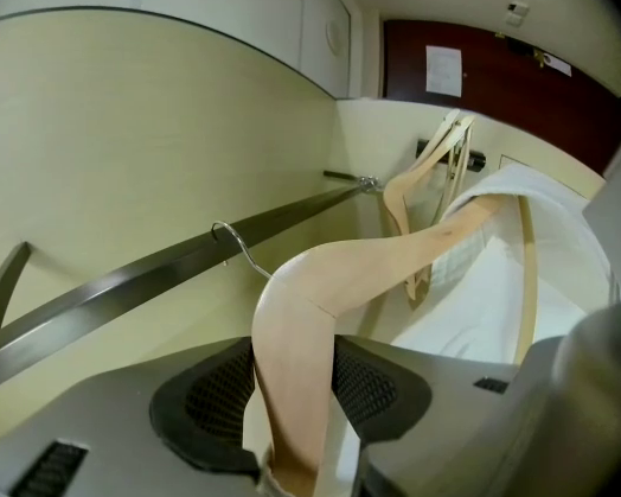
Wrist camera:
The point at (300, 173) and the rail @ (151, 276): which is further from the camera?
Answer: point at (300, 173)
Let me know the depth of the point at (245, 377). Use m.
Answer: 0.077
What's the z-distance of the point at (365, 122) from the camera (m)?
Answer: 0.540
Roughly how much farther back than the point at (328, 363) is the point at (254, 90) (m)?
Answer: 0.183
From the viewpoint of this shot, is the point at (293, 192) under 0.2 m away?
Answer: no
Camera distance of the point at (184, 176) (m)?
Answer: 0.226
